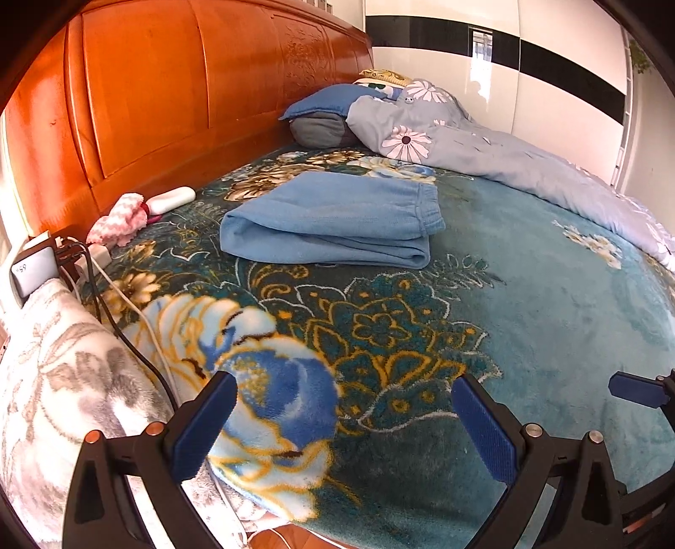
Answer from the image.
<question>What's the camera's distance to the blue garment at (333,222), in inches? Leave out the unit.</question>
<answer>9.7</answer>
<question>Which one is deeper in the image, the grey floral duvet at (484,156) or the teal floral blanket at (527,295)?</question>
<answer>grey floral duvet</answer>
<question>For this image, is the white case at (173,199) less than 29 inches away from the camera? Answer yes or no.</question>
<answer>Yes</answer>
